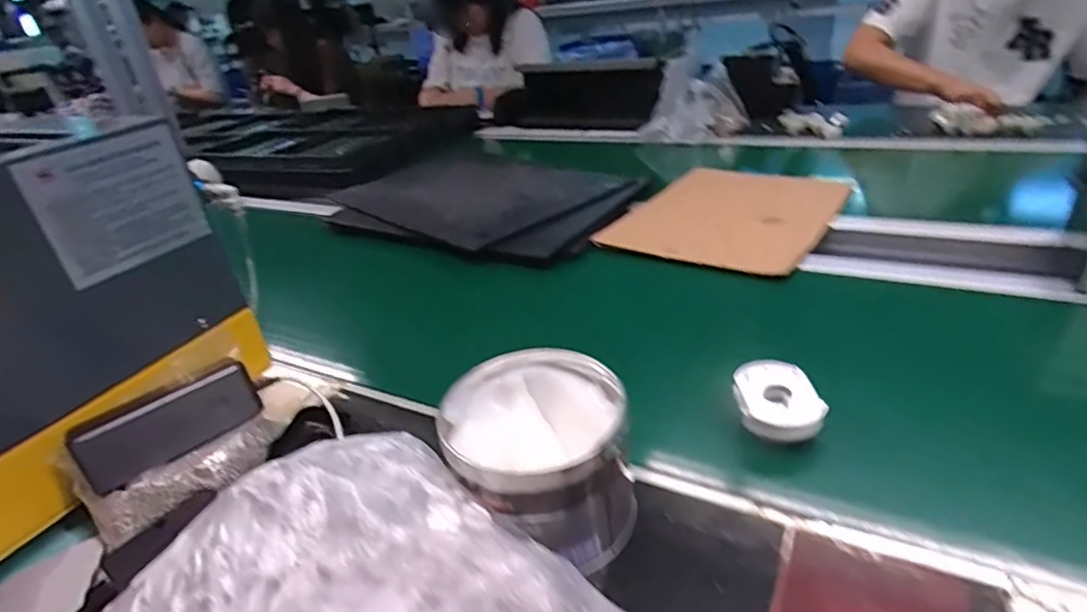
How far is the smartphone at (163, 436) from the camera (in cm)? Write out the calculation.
Opposite edges: (78, 467), (255, 387)
True size parallel to the image plane ≈ 15.4 cm
Apparent size = sqrt((255 - 78)^2 + (467 - 387)^2) = 194 px
Focal length ≈ 600 px
Distance = focal length * true size / apparent size = 600 * 15.4 / 194 = 47.6 cm
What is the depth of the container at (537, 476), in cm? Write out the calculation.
Opposite edges: (585, 354), (585, 576)
True size parallel to the image plane ≈ 16.1 cm
Apparent size = 576 - 354 = 222 px
Distance = focal length * true size / apparent size = 600 * 16.1 / 222 = 43.5 cm
